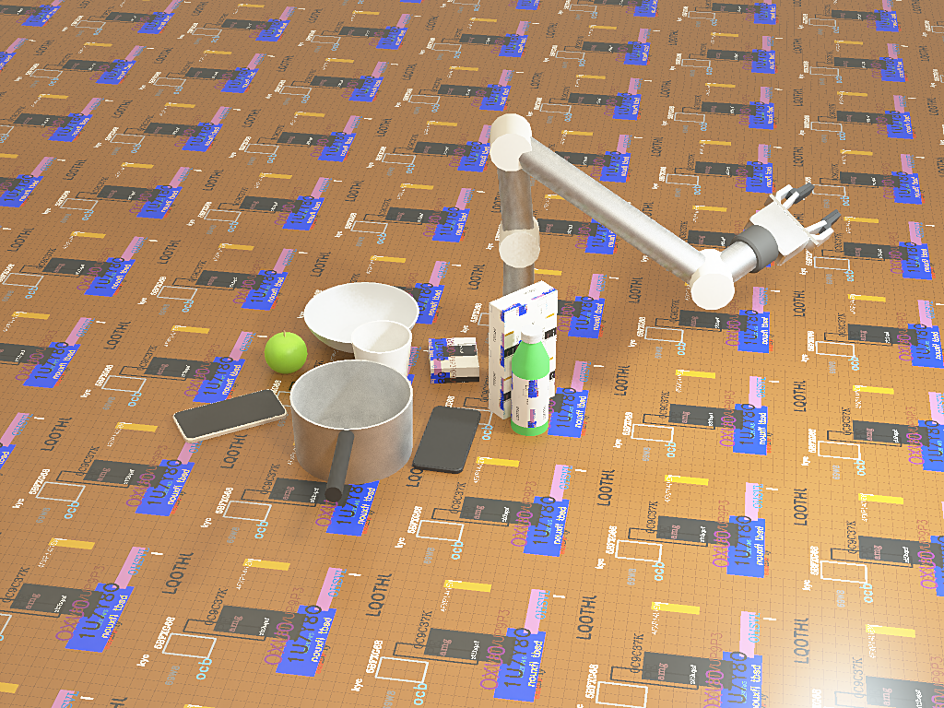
Input: Which is nearer to the camera, would you say: the box located at (508, 338) or point (772, 12)?
Output: the box located at (508, 338)
Input: Please compute the straight-line distance between point (163, 418) and the bottle located at (530, 383). Use feet. No need to be exact.
Output: ~2 feet
Input: Report the depth value at the phone located at (230, 416). Use feet. No need to be exact.
Output: ~8 feet
Input: What is the depth value of the bottle located at (530, 383) (feet)? No need to be exact.
Output: ~8 feet
Input: Along the viewing direction, how far away is point (538, 381) (feet)? No need to be exact.
Output: ~8 feet
Input: depth from camera for point (584, 205)
Use feet. No need to be exact.
Output: ~8 feet
